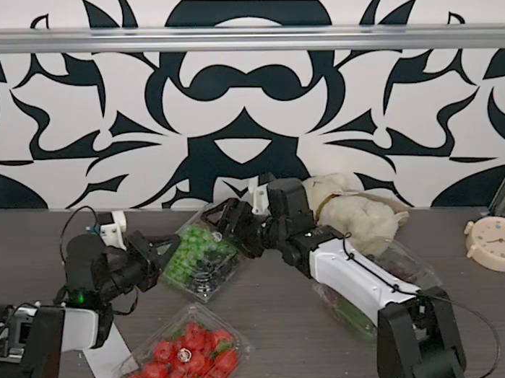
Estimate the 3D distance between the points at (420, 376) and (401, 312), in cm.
8.0
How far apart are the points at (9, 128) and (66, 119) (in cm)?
12.0
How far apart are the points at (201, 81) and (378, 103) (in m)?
0.354
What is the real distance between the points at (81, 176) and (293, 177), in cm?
51.9
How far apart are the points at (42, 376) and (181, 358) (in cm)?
36.2
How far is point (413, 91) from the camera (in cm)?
104.7
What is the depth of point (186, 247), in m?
1.063
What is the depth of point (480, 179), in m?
1.212
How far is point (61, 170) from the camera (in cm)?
118.0
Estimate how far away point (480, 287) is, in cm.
112.8
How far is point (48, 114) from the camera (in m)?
1.080
